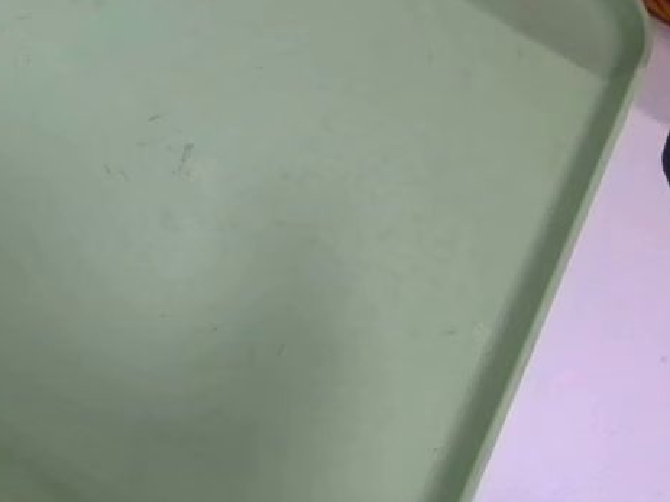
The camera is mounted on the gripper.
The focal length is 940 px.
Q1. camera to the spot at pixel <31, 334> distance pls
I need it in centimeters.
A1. Roughly 23.0 centimeters.

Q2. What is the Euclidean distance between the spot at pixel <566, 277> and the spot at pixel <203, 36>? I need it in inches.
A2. Somewhere around 5.2 inches.

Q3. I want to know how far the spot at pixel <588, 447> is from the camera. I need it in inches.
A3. It's 10.5 inches away.

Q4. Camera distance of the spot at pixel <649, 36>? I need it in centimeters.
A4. Roughly 32.8 centimeters.

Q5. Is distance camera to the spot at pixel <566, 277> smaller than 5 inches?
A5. No.

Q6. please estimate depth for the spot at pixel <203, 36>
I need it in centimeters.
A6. Approximately 28.6 centimeters.

